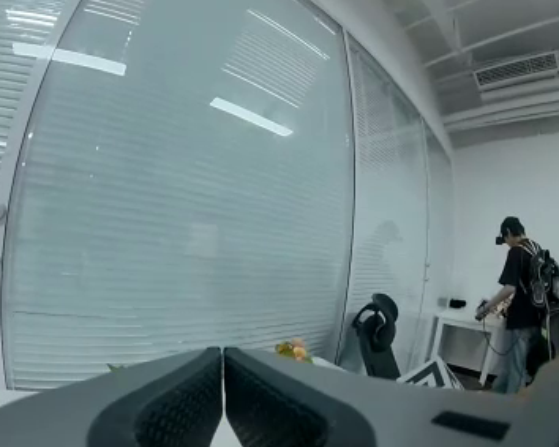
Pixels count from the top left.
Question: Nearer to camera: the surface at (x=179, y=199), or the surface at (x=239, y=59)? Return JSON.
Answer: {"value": "surface at (x=179, y=199)"}

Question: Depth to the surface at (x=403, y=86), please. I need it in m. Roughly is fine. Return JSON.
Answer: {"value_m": 1.60}

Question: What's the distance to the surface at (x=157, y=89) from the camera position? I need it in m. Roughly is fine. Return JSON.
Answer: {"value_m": 0.49}

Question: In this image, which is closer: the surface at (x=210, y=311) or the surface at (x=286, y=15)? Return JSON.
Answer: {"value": "surface at (x=210, y=311)"}

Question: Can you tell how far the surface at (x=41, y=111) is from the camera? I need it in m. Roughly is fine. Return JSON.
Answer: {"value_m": 0.31}

